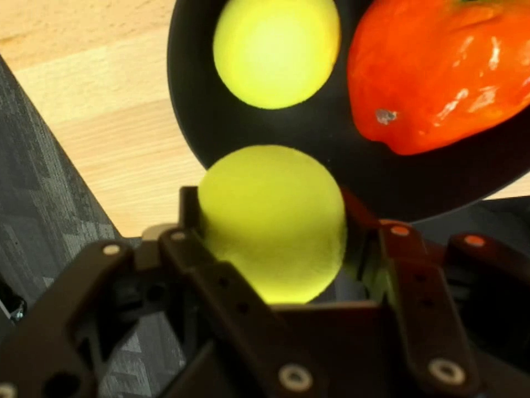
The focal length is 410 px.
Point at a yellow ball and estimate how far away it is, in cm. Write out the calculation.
Pixel: (271, 203)
Opposite edges: (202, 231), (344, 218)
Apparent size = √((344 − 202)² + (231 − 218)²) = 143 px
Actual size ≈ 4.8 cm
Distance = focal length × actual size ÷ apparent size = 410 × 4.8 ÷ 143 = 13.8 cm
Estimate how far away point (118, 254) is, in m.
0.113
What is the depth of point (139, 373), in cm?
285.2
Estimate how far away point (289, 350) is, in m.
0.072
